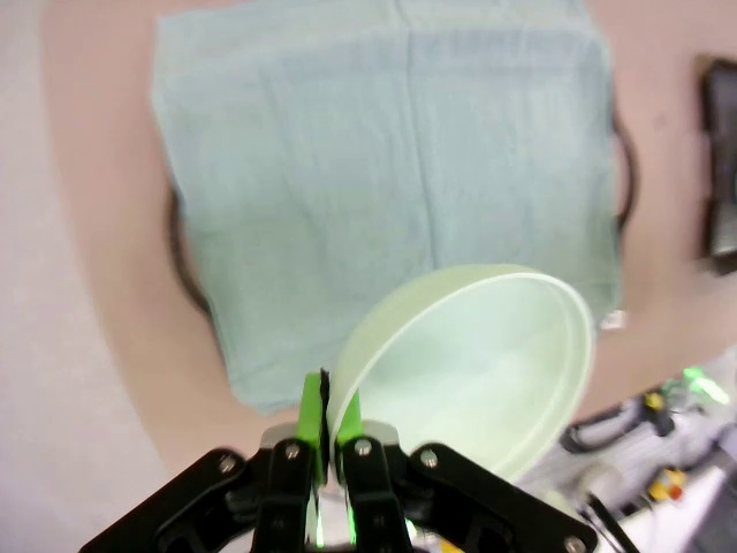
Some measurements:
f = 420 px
What's the depth to the mat at (x=393, y=173), in cm? Reply in plain English.

The distance between the lens and the mat at (x=393, y=173) is 33.9 cm.

How far away does the bowl at (x=472, y=357) sit from the point where this was shot, in cm? Reply in plain English.

The bowl at (x=472, y=357) sits 17.1 cm from the camera.

does the camera sit more than 80 cm from pixel (x=417, y=122)
(Y/N)

N

Estimate the distance between the camera and pixel (x=115, y=250). (Unit: cm) Reply in plain English.

As far as I can tell, pixel (x=115, y=250) is 33.3 cm from the camera.

Is pixel (x=400, y=239) more in the foreground than pixel (x=335, y=85)? (Y/N)

N

